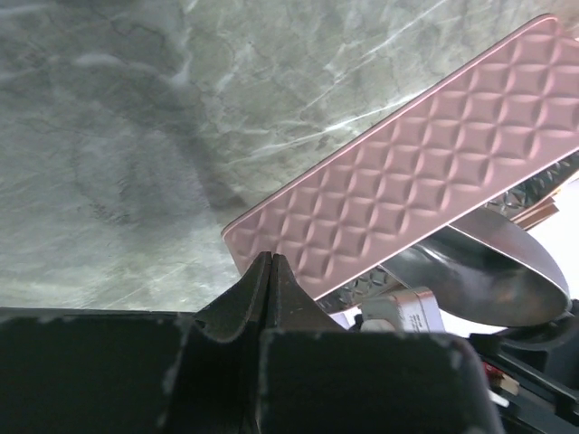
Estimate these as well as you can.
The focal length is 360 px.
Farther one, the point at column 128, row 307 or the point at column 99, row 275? Looks like the point at column 128, row 307.
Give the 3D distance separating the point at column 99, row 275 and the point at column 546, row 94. Around 192 millimetres.
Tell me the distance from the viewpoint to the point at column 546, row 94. 126 millimetres from the camera.
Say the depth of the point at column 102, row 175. I'd say 103 millimetres.
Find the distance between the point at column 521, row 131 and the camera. Roughly 128 millimetres.
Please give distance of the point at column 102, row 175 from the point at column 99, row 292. roughly 91 millimetres
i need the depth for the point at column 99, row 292 The depth is 171 millimetres.
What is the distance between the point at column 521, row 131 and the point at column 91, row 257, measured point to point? Looks like 170 millimetres.
